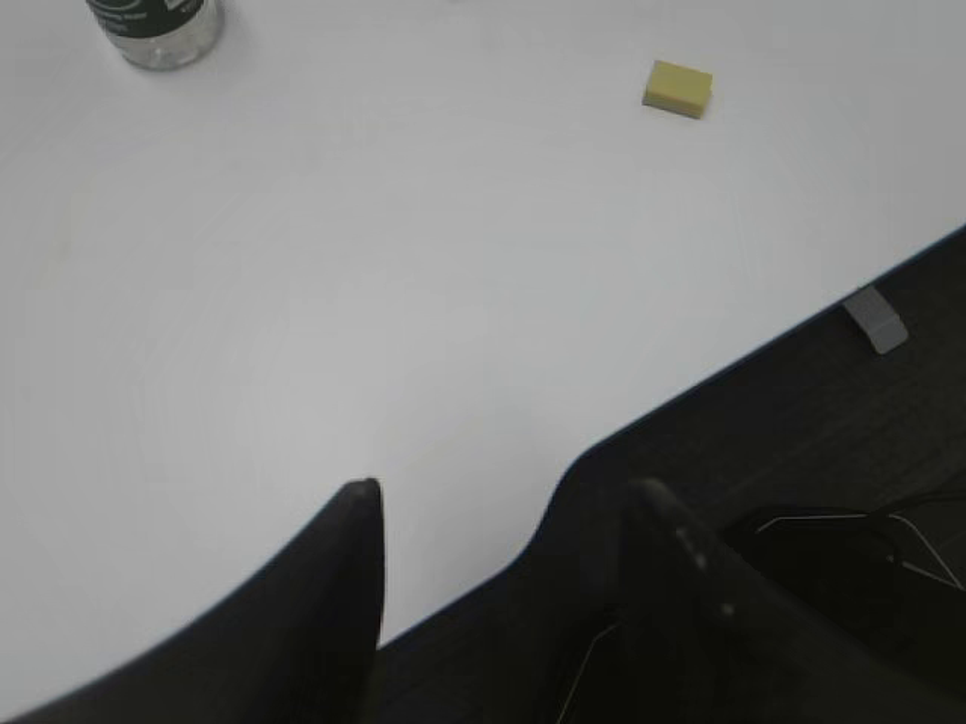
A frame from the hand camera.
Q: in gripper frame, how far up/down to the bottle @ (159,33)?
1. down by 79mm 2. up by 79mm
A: 2. up by 79mm
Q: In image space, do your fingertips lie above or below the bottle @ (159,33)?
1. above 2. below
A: 2. below
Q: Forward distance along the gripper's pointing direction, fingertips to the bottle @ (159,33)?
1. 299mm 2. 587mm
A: 1. 299mm
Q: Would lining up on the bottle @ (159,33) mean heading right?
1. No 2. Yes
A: 1. No
